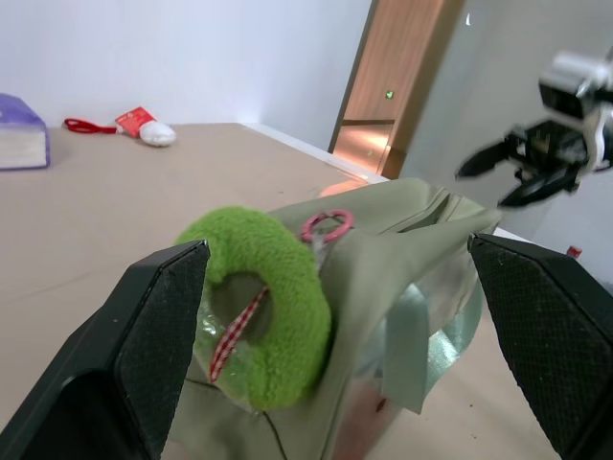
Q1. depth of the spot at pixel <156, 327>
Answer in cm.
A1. 6.9 cm

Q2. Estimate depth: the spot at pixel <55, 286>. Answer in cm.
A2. 29.6 cm

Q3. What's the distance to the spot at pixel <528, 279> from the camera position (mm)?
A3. 77 mm

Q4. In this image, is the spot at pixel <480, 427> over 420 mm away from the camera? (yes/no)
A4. No

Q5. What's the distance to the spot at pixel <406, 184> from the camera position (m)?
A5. 0.217 m

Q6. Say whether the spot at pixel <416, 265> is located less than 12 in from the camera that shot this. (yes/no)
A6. Yes

